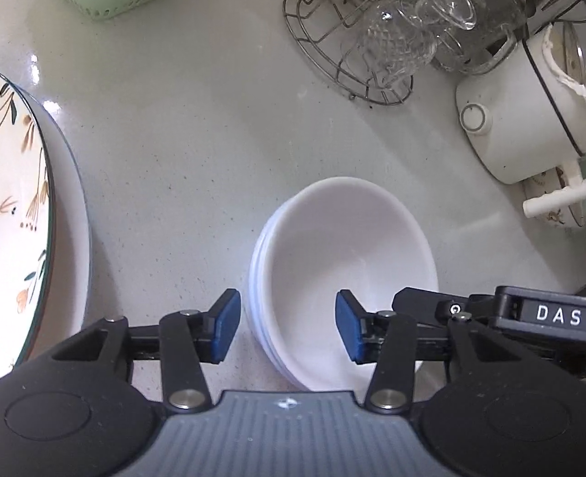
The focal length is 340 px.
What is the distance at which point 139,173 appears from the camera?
7.43 inches

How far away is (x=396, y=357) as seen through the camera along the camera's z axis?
78mm

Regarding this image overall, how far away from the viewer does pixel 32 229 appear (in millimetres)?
119

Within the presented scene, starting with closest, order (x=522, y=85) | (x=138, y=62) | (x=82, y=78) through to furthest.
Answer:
(x=82, y=78)
(x=138, y=62)
(x=522, y=85)

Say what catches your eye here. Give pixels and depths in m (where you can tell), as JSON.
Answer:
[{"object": "wire rack", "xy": [339, 74]}, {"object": "white pot", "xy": [531, 114], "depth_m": 0.306}, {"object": "table", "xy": [180, 132], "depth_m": 0.207}]

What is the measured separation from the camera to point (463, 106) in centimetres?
38.3

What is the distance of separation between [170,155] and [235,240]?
0.221 feet

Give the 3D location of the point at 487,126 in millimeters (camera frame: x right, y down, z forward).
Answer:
(235, -131, 352)

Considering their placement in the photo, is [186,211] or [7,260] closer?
[7,260]

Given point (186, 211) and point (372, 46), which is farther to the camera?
point (372, 46)

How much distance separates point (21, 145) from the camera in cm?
12.0

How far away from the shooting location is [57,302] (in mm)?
118

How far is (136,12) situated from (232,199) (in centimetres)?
17.3

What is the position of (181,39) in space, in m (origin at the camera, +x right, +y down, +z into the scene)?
(-0.085, -0.150, 0.221)

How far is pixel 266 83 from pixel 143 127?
10.6cm

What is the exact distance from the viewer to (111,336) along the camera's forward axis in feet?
0.268

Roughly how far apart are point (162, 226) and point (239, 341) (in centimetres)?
8.1

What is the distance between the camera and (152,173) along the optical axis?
193 millimetres
